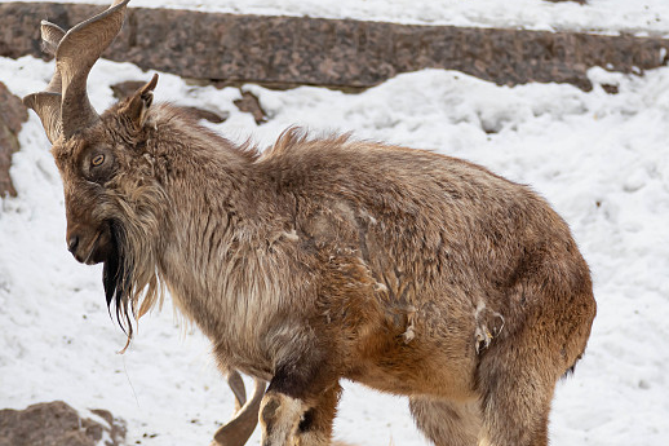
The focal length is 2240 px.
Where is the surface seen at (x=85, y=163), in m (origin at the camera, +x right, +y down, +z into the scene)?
(-0.92, -0.22, 8.33)

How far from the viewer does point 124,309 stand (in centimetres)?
857

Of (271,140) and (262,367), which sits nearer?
(262,367)

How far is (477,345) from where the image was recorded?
28.2ft

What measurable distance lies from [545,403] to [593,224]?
34.2 ft

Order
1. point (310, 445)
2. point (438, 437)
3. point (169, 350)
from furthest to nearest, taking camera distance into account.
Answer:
point (169, 350), point (438, 437), point (310, 445)

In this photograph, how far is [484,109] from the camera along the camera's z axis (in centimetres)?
2102

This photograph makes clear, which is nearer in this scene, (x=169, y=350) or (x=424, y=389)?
(x=424, y=389)

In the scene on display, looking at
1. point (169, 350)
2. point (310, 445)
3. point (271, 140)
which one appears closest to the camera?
point (310, 445)

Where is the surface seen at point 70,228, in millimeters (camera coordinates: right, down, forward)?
(-973, 19, 8265)

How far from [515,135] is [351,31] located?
211 centimetres

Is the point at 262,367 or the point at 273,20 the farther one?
the point at 273,20

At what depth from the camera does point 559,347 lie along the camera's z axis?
915 centimetres

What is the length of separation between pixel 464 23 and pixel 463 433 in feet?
43.9

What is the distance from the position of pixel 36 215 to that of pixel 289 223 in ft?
31.8

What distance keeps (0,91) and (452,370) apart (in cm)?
1071

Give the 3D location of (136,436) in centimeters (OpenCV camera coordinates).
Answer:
(-130, 140, 1470)

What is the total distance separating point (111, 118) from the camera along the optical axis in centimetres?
858

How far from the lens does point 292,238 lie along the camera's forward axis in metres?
8.32

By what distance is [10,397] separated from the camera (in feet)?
48.3

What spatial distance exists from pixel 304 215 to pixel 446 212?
0.65 m

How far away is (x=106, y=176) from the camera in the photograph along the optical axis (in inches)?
328

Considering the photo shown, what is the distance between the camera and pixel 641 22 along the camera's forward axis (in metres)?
23.6
